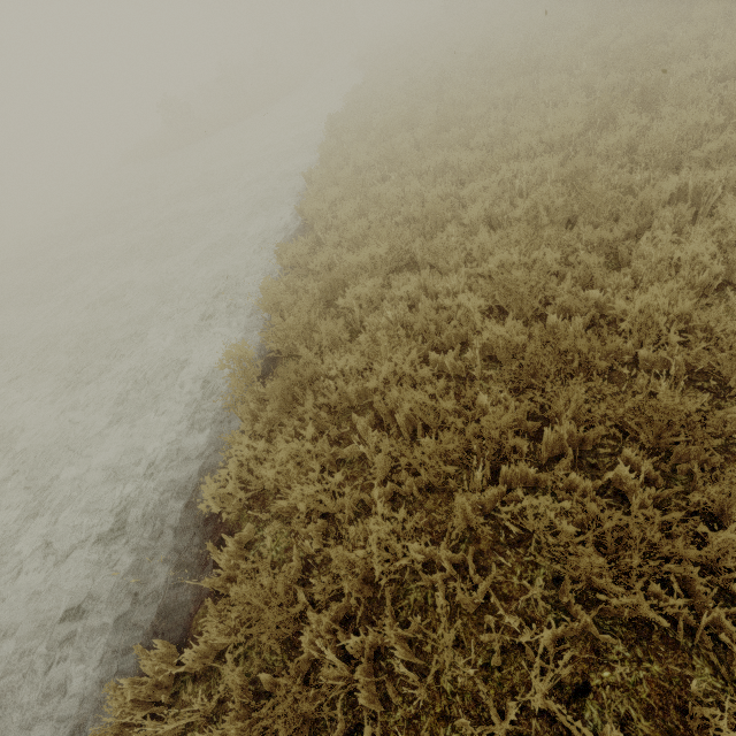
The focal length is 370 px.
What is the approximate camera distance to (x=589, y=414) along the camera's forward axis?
10.2ft

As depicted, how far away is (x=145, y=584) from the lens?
12.7 feet

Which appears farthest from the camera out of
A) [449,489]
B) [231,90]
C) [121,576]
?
[231,90]

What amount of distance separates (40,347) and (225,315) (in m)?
5.86

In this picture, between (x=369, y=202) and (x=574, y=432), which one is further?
(x=369, y=202)

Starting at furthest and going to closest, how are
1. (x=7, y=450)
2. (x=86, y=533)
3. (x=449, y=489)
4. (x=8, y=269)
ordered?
(x=8, y=269), (x=7, y=450), (x=86, y=533), (x=449, y=489)

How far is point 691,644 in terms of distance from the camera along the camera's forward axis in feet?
7.52

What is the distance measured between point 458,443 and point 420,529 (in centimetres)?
86

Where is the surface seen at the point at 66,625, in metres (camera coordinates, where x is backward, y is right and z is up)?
(-3.90, -3.20, -2.72)

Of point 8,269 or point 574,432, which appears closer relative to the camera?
point 574,432

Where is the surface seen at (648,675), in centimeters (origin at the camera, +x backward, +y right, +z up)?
(-226, 172, -189)

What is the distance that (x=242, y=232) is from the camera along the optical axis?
10516 mm

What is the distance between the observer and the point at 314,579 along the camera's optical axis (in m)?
3.28

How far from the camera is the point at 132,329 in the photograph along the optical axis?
842 cm

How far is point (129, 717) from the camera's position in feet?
9.07

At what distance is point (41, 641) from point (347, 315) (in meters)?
5.22

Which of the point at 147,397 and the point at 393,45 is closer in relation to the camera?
the point at 147,397

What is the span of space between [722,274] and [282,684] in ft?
17.6

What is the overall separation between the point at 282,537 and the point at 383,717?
1634 mm

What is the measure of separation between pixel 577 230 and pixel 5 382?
12063 mm

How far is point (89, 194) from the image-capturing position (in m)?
25.8

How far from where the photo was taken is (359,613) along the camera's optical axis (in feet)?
9.04

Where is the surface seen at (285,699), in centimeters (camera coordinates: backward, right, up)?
(-239, -53, -215)
